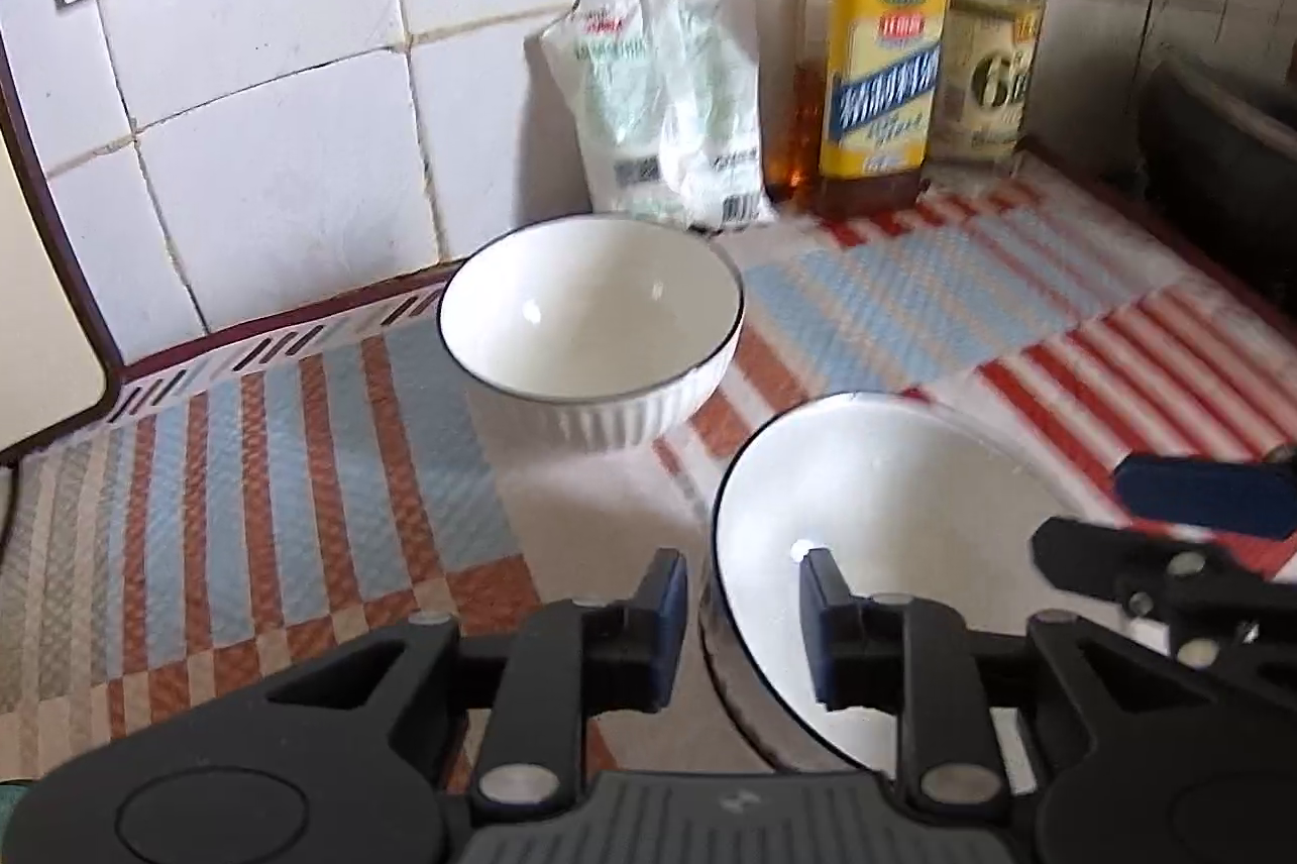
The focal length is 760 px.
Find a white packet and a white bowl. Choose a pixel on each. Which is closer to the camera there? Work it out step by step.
White packet: pixel (651, 62), depth ≈ 37.1 cm
White bowl: pixel (588, 330), depth ≈ 33.6 cm
Comparison: 33.6 < 37.1
Closer: white bowl
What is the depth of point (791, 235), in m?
0.432
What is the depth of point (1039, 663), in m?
0.086
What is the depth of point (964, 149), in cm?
46.4
